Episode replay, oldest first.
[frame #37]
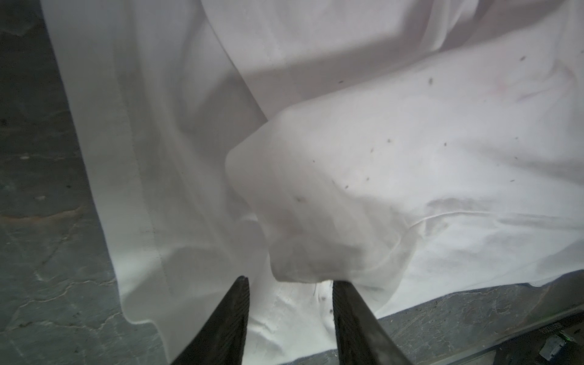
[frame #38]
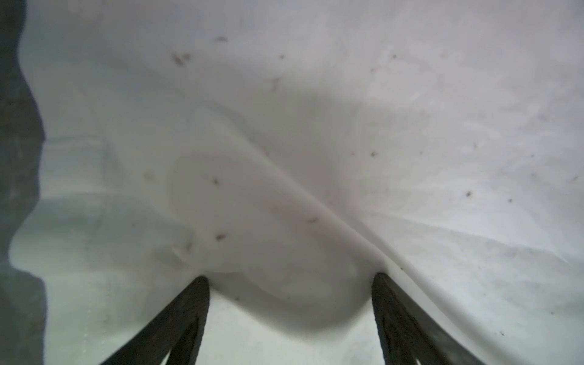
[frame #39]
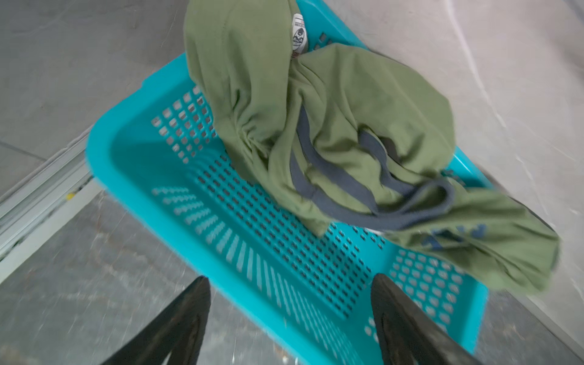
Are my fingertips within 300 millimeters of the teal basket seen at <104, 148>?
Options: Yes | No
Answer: Yes
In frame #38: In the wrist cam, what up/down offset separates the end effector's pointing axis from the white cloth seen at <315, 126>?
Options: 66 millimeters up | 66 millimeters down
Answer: 66 millimeters up
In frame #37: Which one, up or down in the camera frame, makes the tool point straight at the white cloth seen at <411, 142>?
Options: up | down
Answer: up
